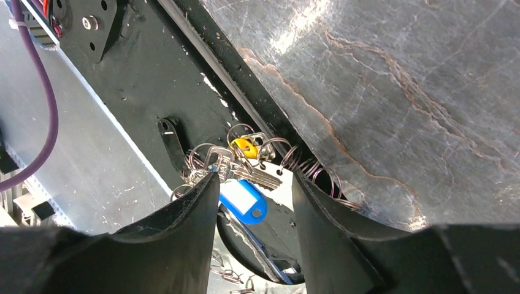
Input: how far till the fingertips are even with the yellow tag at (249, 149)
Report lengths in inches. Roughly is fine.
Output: 1 in.
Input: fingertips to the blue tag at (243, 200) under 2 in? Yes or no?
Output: Yes.
